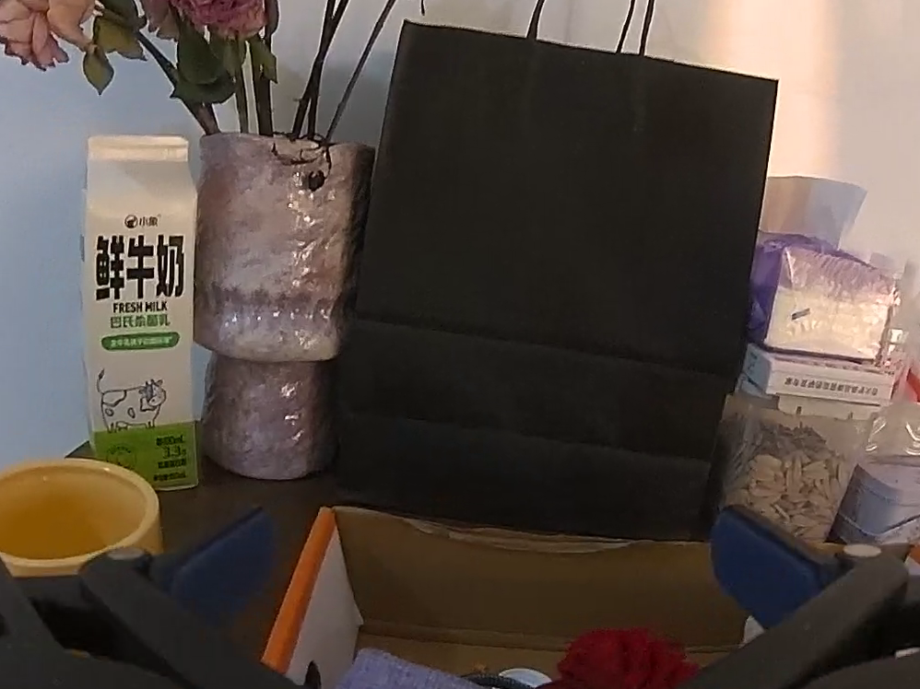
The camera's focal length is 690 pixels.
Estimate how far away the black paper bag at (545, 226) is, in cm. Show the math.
Real size ≈ 25.1 cm
Edges: (370, 202), (752, 255)
Apparent size = √((752 − 370)² + (255 − 202)²) = 386 px
Distance from the camera = focal length × real size / apparent size = 690 × 25.1 / 386 = 44.9 cm
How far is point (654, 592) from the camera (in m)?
0.33
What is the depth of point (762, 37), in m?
0.51
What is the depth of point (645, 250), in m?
0.43
